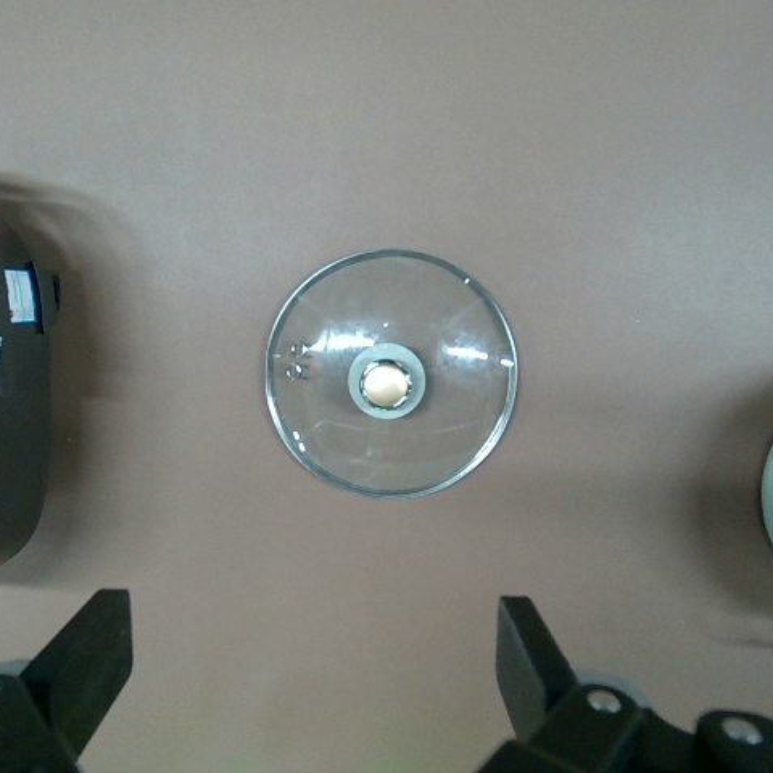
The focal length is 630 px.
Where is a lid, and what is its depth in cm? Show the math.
Position in the image: (390, 347)
Opposite edges: (266, 373), (517, 373)
Apparent span = 517 − 266 = 251 px
True span ≈ 24.0 cm
Depth = focal length × true span ÷ apparent span = 630 × 24.0 ÷ 251 = 60.2 cm
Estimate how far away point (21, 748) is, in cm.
8.5
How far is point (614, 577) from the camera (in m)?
0.608
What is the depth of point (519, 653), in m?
0.130
